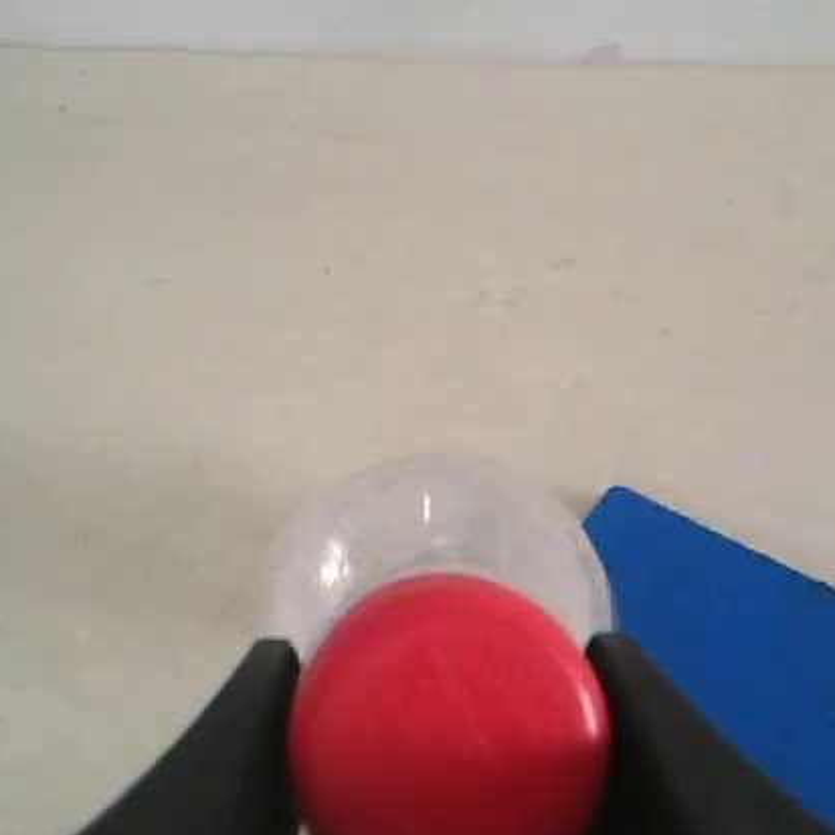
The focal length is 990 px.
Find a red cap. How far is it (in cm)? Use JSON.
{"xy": [449, 722], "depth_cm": 9.6}
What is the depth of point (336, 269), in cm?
45.0
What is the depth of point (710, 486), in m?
0.350
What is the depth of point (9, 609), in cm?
39.0
